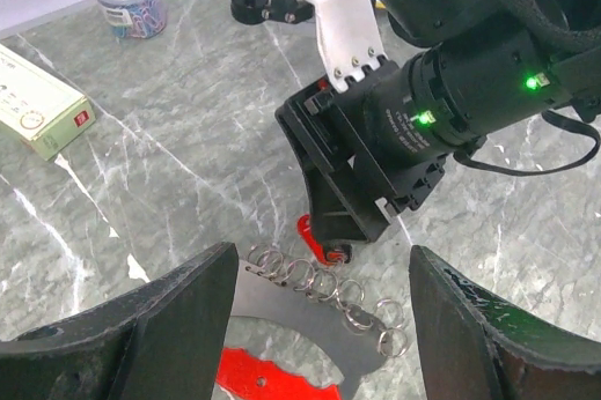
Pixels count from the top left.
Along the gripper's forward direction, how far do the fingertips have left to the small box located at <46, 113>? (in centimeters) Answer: 19.7cm.
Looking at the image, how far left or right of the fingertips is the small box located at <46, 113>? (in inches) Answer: Left by 9.3in.
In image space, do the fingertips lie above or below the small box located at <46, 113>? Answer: Below.
